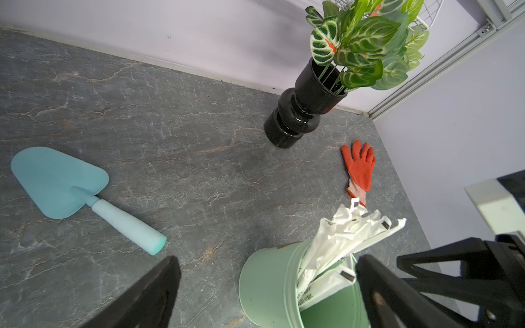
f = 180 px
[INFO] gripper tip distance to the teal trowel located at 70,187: 0.299 metres
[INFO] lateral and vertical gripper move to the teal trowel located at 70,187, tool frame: left by 0.258 metres, down by 0.051 metres
